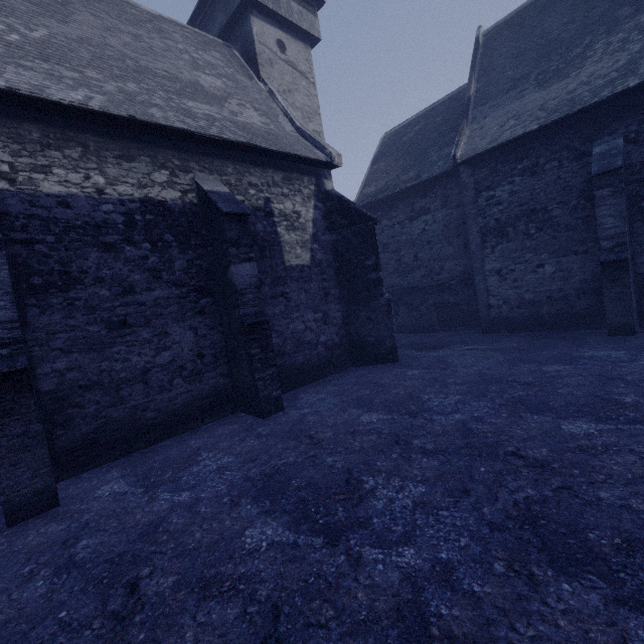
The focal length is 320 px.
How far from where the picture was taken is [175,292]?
24.6ft

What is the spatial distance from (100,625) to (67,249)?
6056 mm

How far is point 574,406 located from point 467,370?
10.2 ft

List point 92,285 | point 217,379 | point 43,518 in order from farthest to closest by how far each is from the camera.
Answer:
point 217,379
point 92,285
point 43,518

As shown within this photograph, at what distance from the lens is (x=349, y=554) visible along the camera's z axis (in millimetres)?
3143

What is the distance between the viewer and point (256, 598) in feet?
9.32

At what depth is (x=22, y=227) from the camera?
5.79 metres

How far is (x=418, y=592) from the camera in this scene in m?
2.64

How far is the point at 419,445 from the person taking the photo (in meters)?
5.05

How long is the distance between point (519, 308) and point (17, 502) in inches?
573

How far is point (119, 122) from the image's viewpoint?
22.1 ft

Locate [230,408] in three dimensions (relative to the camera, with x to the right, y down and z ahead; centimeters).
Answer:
(-232, 219, 821)

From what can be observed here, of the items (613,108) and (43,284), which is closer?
(43,284)

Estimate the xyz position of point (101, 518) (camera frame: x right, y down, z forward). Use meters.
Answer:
(-3.09, 2.75, 4.50)

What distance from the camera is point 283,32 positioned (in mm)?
13188

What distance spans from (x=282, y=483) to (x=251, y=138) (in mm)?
8495

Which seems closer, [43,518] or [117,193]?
[43,518]

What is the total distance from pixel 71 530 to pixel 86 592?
1481mm

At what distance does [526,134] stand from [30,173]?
541 inches

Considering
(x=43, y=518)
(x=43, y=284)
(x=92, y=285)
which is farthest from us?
(x=92, y=285)

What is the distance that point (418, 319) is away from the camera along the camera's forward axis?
16.3 metres

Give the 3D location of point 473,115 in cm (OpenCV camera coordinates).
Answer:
(629, -859, 1338)

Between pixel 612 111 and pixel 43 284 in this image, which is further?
pixel 612 111
